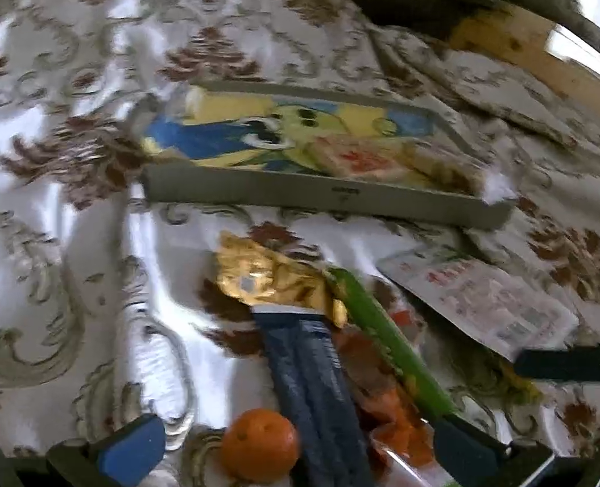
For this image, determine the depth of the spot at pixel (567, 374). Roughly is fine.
16 centimeters
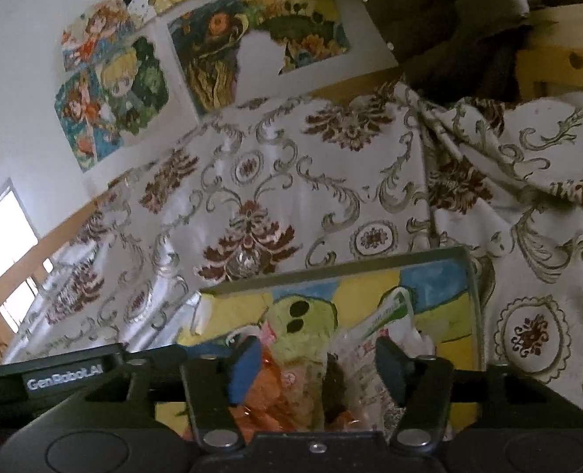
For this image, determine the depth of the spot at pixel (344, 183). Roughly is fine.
52 centimeters
